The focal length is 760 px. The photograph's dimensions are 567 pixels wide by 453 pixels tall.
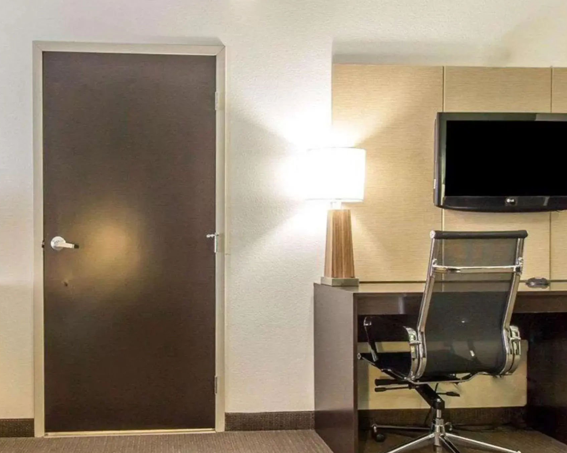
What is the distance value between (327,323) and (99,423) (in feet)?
4.24

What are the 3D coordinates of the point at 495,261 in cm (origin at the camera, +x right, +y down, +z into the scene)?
(85, 14, 302)

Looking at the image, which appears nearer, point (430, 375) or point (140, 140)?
point (430, 375)

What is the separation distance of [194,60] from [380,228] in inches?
50.7

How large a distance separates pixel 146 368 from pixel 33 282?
0.72 metres

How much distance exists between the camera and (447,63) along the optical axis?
4.05m

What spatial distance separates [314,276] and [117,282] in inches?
40.0

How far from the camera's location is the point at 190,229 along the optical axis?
393 cm

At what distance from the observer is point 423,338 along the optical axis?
3040 mm

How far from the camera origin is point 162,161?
12.8ft

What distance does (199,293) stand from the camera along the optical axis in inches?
154

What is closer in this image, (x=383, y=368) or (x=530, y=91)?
(x=383, y=368)

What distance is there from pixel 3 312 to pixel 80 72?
1277 mm

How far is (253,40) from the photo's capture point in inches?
156

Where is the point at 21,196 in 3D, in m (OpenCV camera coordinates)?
(-1.31, -0.15, 3.80)

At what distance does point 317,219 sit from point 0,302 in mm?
1663

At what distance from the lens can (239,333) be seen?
3.93m

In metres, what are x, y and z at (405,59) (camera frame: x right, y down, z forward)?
(0.64, -0.88, 4.03)

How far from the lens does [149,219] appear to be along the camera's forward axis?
389 cm

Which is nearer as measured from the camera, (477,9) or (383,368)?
(383,368)

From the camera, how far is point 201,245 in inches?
155
